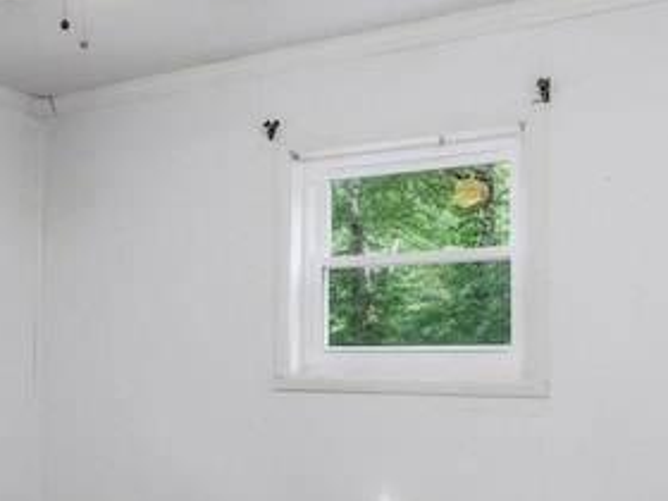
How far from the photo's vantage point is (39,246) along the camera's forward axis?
429cm

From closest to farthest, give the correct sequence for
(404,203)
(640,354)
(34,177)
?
(640,354), (404,203), (34,177)

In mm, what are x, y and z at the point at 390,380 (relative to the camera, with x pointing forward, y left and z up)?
(3443, -224, -537)

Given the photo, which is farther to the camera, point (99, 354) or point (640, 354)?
point (99, 354)

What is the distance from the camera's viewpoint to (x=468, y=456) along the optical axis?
129 inches

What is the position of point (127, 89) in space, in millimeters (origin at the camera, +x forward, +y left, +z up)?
(4130, 1012, 776)

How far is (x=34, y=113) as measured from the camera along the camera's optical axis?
4322 mm

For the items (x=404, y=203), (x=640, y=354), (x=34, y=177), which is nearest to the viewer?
(x=640, y=354)

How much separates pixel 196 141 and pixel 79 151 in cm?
71

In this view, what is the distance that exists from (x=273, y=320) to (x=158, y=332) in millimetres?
625

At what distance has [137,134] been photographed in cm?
412

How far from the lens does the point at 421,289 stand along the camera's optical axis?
140 inches

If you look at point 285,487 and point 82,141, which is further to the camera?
point 82,141

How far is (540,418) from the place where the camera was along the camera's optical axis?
3.17 meters

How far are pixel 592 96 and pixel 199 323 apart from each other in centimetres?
189

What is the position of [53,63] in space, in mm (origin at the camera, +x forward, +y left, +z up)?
(3802, 1269, 837)

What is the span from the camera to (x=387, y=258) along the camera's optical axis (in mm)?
3605

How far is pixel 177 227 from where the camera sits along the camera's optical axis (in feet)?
13.0

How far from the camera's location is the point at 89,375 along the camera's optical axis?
409cm

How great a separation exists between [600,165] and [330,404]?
4.58ft

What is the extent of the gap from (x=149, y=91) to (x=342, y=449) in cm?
194

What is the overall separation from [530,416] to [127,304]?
1.97 metres

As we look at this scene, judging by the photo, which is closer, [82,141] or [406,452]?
[406,452]
